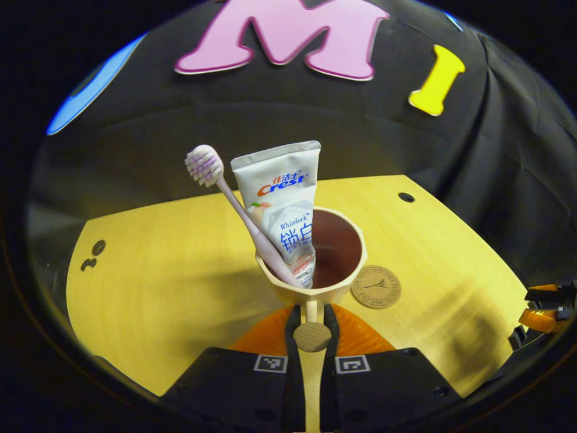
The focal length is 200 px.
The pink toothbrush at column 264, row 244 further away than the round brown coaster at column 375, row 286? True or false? False.
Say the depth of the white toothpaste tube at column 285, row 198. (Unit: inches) 4.3
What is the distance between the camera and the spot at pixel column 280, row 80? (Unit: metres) 0.241
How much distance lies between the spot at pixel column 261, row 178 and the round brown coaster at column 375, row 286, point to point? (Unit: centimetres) 26.6
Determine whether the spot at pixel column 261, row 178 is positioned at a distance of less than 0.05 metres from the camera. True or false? False.
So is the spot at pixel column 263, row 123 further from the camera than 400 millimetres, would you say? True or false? False.
